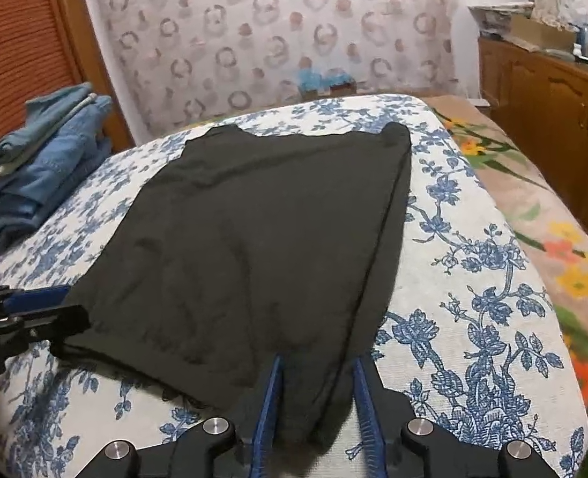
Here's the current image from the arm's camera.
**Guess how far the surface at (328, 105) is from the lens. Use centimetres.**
41.5

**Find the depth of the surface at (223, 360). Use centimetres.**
13.7

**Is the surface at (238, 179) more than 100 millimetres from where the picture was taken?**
Yes

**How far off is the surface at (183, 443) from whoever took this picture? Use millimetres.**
65

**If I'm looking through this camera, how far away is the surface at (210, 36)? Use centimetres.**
181.5

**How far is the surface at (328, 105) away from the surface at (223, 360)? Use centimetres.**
37.0

